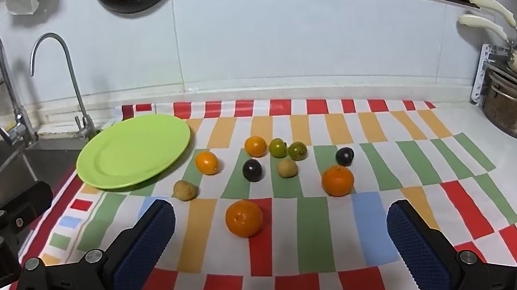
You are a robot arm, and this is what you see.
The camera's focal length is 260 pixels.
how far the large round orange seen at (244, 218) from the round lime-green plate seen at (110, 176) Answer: approx. 0.247 m
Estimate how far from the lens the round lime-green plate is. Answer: approx. 0.338 m
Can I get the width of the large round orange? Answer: approx. 0.042 m
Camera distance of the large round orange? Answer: approx. 0.256 m
